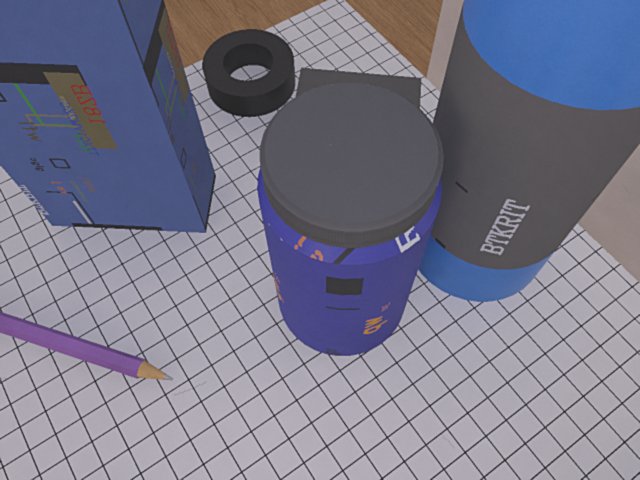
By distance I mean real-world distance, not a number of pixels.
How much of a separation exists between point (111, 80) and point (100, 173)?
69 millimetres

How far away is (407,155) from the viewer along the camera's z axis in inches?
7.25

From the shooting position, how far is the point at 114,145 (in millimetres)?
251

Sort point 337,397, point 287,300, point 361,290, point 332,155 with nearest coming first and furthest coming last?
point 332,155, point 361,290, point 287,300, point 337,397

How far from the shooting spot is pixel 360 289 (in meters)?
0.207

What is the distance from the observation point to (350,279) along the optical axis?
198 mm

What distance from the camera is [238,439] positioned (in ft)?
0.876

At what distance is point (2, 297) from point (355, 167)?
0.224 meters

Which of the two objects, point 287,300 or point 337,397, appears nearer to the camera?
point 287,300

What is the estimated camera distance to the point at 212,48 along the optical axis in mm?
362

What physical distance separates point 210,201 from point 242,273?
4.9 centimetres

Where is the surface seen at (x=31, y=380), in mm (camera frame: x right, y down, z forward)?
(-143, 70, 281)

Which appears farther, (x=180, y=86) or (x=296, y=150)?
(x=180, y=86)

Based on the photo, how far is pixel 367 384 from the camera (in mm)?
279

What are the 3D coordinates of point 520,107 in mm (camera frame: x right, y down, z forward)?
(62, -41, 176)

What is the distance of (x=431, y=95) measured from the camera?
36.7 cm

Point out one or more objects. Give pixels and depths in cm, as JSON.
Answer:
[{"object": "jar", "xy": [347, 211], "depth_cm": 17.4}]

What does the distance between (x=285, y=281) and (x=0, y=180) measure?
0.216 metres
